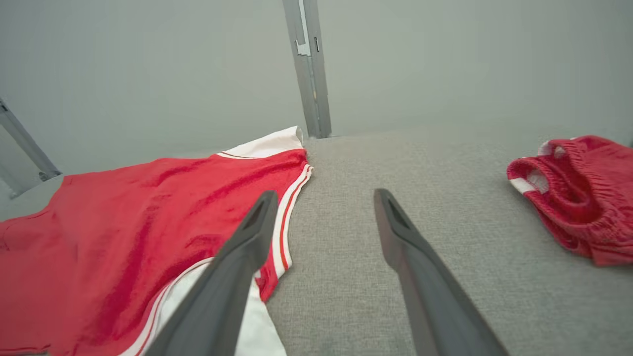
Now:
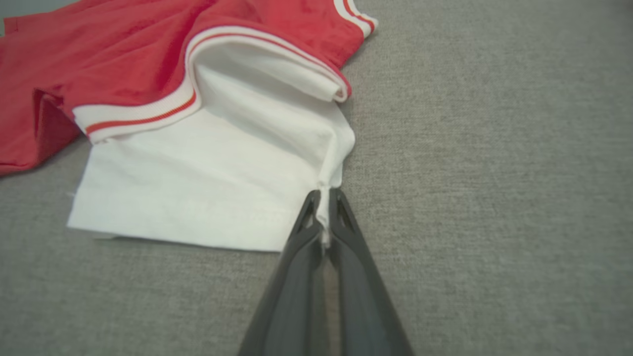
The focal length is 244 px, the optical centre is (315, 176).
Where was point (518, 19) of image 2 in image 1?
[424, 204]
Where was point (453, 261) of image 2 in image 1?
out of view
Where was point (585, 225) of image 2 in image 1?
out of view
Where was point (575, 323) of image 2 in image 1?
out of view
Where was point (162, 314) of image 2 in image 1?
out of view
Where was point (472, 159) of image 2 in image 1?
[387, 314]
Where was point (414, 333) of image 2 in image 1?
out of view
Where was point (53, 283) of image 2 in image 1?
out of view
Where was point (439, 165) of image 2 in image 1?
[369, 319]
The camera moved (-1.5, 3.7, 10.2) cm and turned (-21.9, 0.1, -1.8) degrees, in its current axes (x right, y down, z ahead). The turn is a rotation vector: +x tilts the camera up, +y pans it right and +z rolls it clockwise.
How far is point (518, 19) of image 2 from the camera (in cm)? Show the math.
Same point in image 1: (424, 204)
Lens distortion: too large to triangulate
Depth ≈ 14.9 cm
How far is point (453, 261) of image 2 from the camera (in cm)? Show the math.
Same point in image 1: out of view, so can't triangulate
Depth ≈ 8.4 cm
